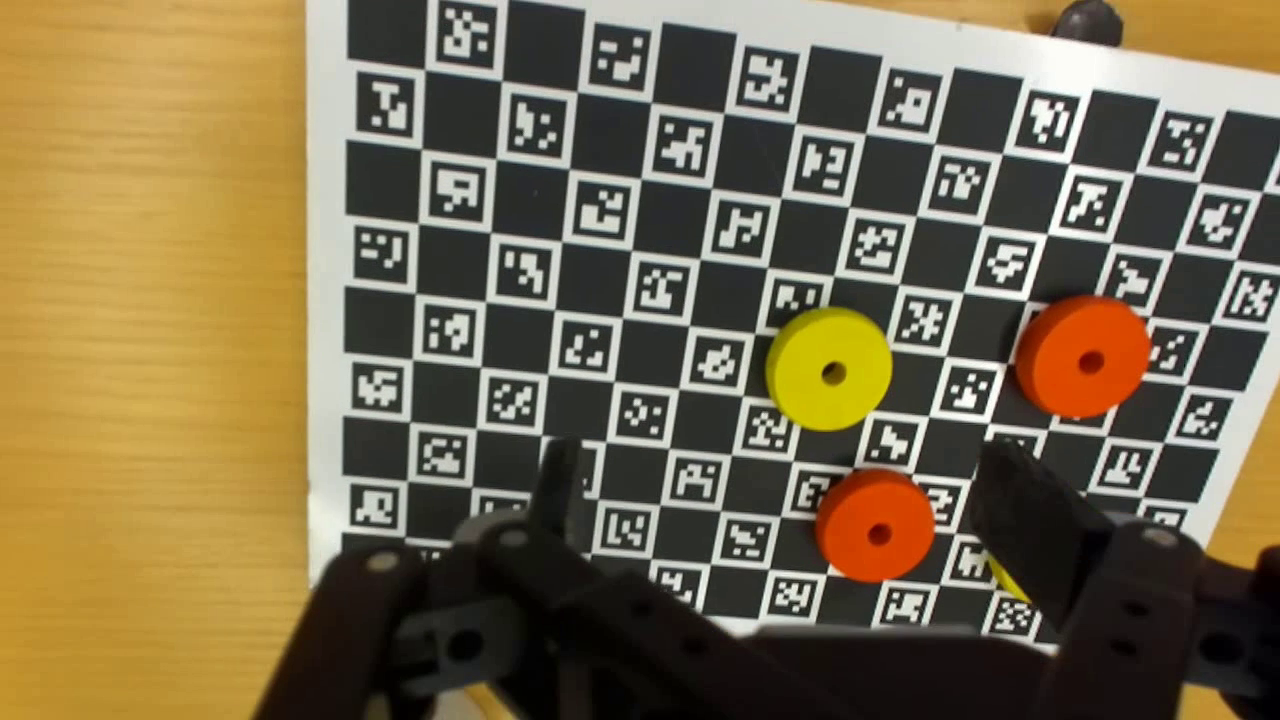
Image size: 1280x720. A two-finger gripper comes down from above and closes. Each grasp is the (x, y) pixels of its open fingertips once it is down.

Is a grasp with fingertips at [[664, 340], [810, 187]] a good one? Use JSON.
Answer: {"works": false, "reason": "misses"}

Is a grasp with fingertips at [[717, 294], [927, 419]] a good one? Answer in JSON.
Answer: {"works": true}

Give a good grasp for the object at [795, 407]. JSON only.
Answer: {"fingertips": [[748, 427], [901, 297]]}

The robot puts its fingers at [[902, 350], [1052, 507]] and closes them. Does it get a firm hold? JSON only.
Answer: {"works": false, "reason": "misses"}

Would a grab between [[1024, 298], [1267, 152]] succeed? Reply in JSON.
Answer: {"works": false, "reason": "slips"}

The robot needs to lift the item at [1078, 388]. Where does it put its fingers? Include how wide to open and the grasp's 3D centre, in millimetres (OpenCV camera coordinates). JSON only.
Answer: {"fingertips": [[1018, 433], [1132, 264]], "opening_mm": 59, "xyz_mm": [131, -4, 224]}

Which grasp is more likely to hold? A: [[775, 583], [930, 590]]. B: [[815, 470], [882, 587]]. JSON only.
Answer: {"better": "B", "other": "slips"}

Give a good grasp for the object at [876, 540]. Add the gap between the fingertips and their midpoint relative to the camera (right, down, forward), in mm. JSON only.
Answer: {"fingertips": [[792, 565], [950, 472]], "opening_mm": 59, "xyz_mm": [74, 51, 239]}

